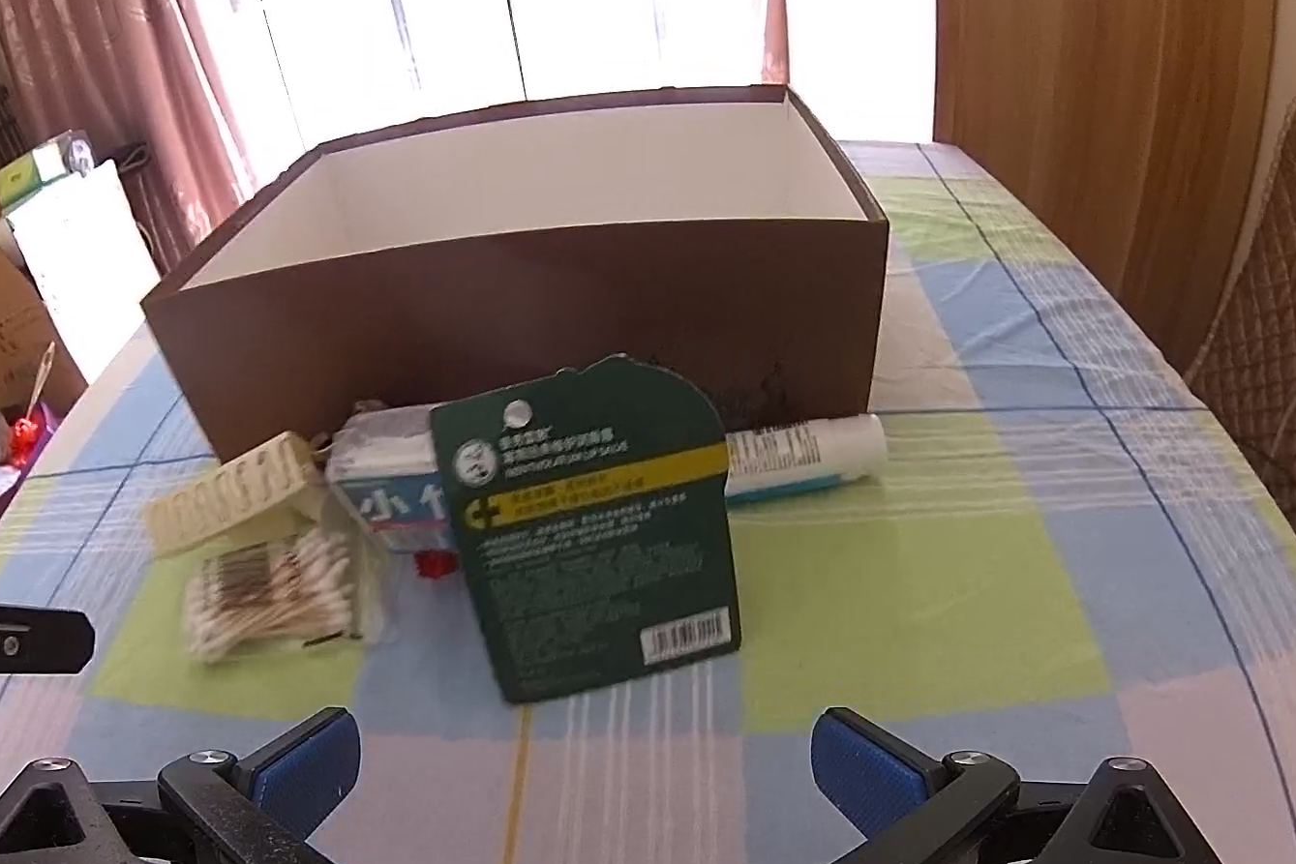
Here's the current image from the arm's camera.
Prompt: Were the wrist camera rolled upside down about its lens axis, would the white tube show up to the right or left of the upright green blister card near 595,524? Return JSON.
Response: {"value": "left"}

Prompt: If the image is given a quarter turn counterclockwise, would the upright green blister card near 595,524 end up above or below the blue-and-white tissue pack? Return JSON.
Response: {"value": "above"}

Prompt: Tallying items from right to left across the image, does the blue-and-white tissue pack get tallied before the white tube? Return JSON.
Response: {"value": "no"}

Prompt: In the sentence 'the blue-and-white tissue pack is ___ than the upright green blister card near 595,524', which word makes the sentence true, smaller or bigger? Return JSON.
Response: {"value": "smaller"}

